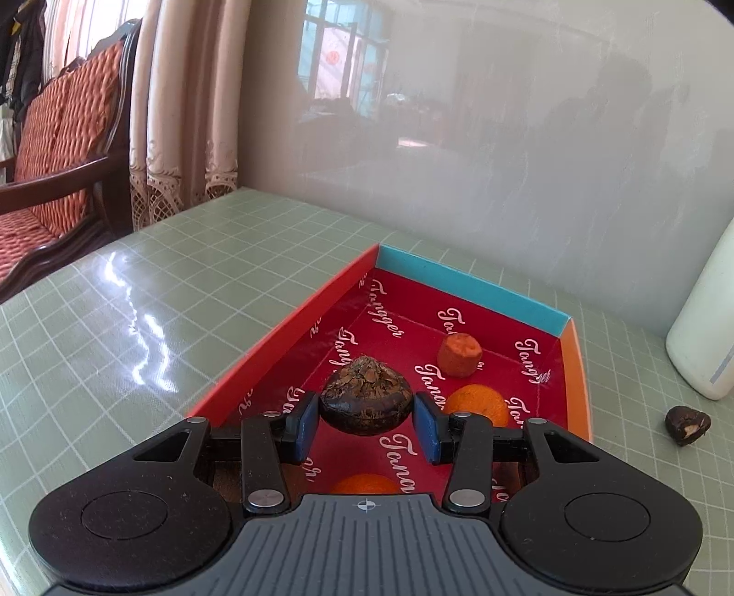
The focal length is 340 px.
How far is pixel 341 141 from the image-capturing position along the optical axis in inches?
17.76

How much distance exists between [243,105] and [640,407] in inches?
27.13

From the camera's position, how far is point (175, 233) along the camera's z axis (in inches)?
13.51

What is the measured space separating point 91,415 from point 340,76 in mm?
491

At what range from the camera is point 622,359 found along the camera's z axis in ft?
0.92

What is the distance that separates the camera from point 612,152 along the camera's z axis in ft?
0.97

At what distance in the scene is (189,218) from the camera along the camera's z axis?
1.251 feet

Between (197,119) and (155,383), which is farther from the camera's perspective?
(197,119)

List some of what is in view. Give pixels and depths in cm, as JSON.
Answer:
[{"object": "dark brown fruit", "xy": [365, 394], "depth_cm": 12.6}, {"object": "red box", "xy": [475, 285], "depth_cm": 24.2}]

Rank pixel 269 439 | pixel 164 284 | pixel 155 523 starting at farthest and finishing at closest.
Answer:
pixel 164 284 → pixel 269 439 → pixel 155 523

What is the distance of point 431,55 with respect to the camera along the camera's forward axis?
13.32 inches

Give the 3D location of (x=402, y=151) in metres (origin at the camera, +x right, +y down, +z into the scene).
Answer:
(0.048, -0.223, 0.422)

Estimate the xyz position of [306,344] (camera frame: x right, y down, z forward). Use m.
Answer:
(-0.035, 0.016, 0.195)

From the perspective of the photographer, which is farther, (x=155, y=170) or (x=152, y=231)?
(x=155, y=170)

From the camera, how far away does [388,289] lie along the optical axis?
10.61 inches

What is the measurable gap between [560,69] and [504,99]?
3.43 inches

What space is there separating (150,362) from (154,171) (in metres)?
0.40

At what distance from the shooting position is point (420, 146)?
0.41 m
